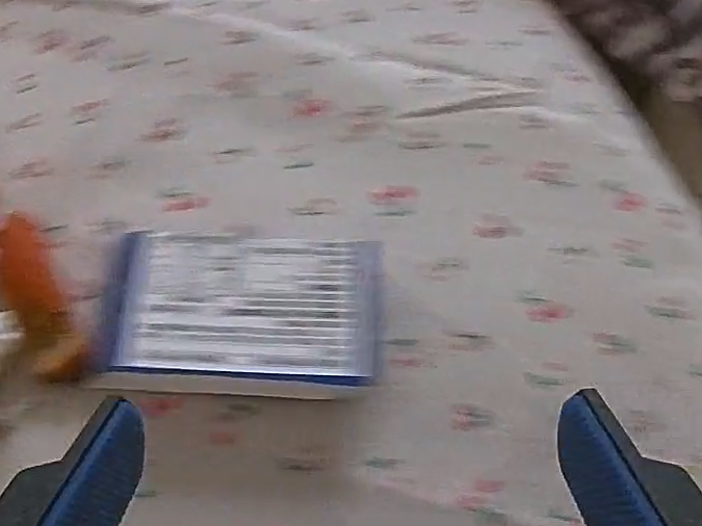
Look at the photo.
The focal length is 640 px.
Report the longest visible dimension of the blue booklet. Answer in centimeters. 10.0 centimetres
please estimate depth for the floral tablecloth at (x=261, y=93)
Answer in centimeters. 29.3 centimetres
